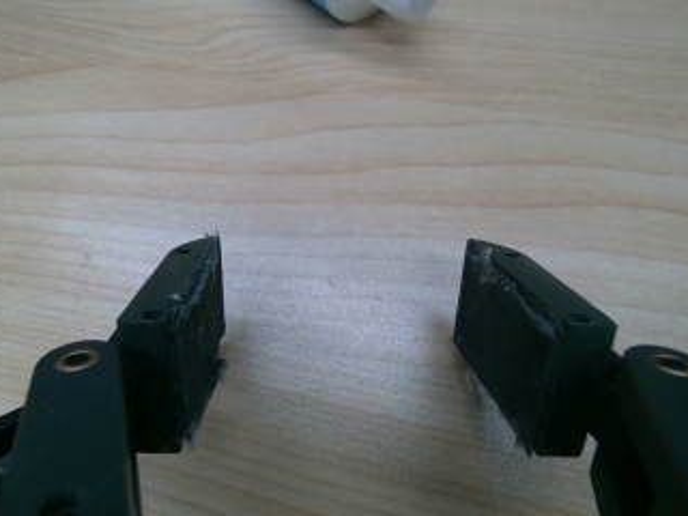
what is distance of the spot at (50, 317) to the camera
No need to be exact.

I'd estimate 11 centimetres.

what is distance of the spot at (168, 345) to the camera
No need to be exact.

I'd estimate 6 centimetres.

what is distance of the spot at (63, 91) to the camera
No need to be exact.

I'd estimate 15 centimetres.

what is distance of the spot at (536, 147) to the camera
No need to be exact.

I'd estimate 15 centimetres.

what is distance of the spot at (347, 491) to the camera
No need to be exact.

I'd estimate 10 centimetres.

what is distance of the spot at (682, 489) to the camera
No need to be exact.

I'd estimate 5 centimetres.

